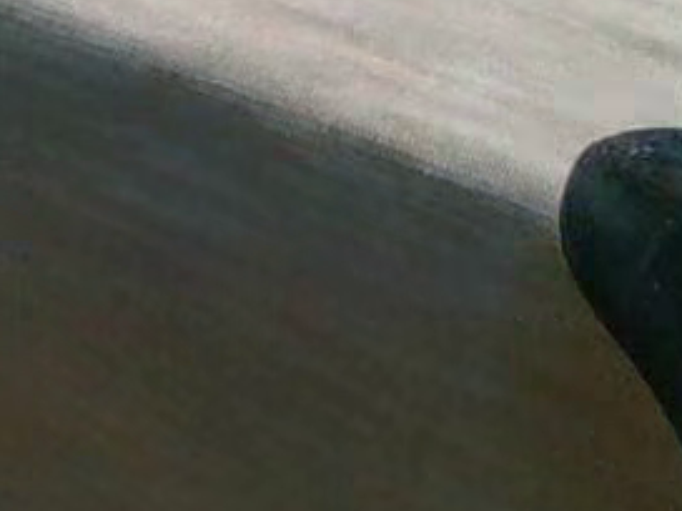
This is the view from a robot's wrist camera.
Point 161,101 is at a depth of 0.131 m.
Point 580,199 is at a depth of 0.107 m.
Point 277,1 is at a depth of 0.157 m.
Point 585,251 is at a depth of 0.107 m.
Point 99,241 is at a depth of 0.144 m.
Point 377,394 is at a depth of 0.145 m.
